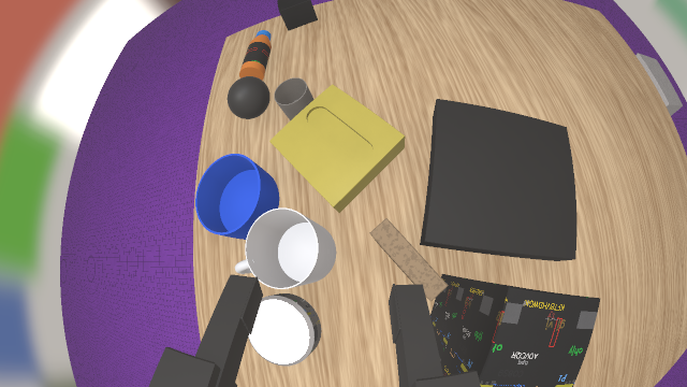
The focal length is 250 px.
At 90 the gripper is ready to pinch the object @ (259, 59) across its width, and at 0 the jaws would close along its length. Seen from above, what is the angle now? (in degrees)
88 degrees
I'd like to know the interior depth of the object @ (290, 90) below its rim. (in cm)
4.5 centimetres
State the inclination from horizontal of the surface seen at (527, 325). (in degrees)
0 degrees
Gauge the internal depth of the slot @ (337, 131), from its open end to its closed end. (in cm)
0.4 centimetres
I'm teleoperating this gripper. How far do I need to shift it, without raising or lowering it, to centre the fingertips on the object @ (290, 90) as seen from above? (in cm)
24.7 centimetres
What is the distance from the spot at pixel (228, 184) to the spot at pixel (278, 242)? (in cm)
12.4 centimetres
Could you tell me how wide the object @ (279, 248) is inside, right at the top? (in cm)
7.4 centimetres
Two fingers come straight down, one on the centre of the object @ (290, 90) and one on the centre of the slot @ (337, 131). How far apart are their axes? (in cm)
9.1 centimetres
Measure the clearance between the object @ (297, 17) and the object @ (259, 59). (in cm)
3.6 centimetres
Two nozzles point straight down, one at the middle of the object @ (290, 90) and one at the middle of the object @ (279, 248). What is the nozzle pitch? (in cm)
20.5 centimetres
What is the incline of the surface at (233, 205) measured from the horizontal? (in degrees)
0 degrees
